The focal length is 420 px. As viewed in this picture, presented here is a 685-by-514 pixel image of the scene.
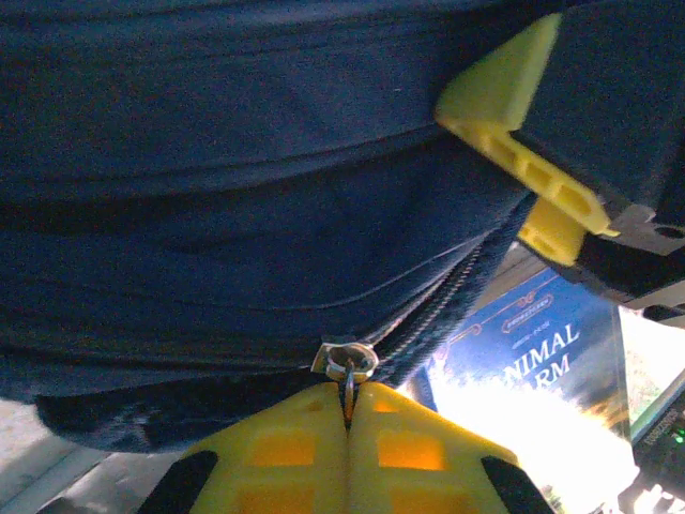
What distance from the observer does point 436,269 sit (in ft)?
0.416

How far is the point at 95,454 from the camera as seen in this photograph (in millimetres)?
147

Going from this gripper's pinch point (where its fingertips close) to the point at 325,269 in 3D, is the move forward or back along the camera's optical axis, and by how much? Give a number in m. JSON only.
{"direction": "forward", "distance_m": 0.034}

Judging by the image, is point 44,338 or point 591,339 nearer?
point 44,338

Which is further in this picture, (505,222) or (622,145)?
(505,222)

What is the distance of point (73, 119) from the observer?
0.344 feet

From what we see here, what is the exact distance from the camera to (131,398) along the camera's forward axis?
0.117 metres

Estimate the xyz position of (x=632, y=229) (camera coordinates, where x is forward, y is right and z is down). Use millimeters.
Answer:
(101, 71, -7)

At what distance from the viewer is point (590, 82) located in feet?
0.323

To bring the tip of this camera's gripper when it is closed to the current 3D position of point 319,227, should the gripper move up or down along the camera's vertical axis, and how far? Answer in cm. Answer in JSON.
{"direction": "up", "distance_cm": 4.4}

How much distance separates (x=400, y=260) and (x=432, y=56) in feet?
0.213

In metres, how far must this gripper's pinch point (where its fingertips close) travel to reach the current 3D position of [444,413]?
0.143

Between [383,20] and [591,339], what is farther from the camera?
[591,339]

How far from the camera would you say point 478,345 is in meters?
0.217

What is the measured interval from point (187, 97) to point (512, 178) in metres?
0.100

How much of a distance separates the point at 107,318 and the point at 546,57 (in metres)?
0.129

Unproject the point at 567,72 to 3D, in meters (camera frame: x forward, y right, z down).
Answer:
(0.101, 0.055, -0.045)

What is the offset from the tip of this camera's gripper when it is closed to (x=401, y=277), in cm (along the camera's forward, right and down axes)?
(3.1, 1.6, -2.8)

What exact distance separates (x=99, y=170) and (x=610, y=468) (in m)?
0.393

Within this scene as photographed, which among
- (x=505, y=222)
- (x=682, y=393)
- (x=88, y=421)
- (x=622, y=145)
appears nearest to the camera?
(x=622, y=145)

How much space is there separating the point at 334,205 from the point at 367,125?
0.089 ft

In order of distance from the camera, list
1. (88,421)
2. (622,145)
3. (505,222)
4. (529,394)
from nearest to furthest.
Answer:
(622,145) < (88,421) < (505,222) < (529,394)

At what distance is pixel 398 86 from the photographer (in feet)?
0.423

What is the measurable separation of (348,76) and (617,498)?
0.402m

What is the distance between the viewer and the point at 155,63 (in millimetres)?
105

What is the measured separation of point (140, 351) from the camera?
0.347 feet

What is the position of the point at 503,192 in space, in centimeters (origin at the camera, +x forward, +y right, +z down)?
(13.3, 5.2, -2.1)
